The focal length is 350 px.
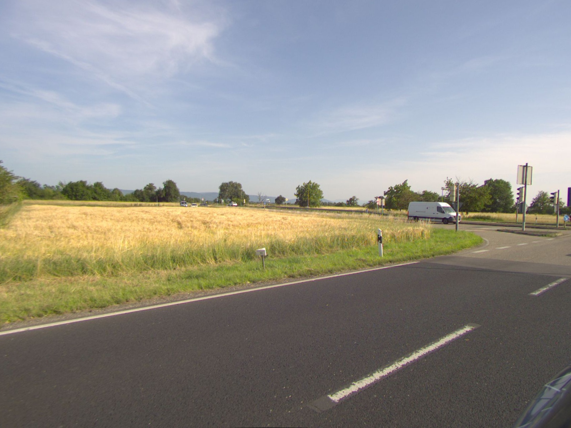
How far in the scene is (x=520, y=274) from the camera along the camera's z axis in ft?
29.3

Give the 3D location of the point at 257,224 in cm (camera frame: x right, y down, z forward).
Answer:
(-176, 65, 2227)

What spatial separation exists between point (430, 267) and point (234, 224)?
13847 millimetres

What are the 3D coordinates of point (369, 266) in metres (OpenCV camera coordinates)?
(2.31, 1.40, 9.91)

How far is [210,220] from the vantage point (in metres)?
22.8

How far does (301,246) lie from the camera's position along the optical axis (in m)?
13.2

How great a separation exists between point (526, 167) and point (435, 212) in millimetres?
14963

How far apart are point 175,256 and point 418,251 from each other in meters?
8.35

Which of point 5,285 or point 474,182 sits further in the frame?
point 474,182

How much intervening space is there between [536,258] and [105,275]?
13431 mm

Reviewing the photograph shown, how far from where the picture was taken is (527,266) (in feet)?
33.5

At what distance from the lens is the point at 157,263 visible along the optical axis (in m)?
9.37

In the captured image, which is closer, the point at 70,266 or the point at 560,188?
the point at 70,266

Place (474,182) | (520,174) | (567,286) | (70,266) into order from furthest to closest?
1. (474,182)
2. (520,174)
3. (70,266)
4. (567,286)

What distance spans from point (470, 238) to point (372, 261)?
10891 millimetres

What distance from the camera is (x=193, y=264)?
998cm

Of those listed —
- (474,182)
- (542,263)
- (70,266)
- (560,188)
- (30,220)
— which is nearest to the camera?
(70,266)

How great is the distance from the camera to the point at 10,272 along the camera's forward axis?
7.46 meters

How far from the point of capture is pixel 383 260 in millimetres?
10779

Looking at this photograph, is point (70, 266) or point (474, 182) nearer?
point (70, 266)

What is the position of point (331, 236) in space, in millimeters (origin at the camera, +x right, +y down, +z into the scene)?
(1950, 928, 15215)

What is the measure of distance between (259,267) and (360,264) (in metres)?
2.89

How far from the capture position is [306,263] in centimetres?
984
